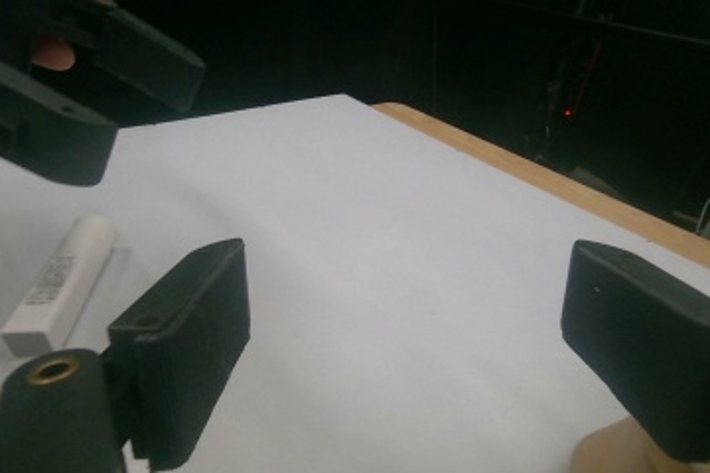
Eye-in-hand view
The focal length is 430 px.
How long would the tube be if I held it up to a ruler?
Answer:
The length of the tube is about 8.8 centimeters.
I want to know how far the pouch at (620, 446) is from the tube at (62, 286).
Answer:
The distance separating the pouch and the tube is roughly 25.0 centimeters.
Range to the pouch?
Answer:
The distance between the camera and the pouch comes out to 14.3 centimeters.
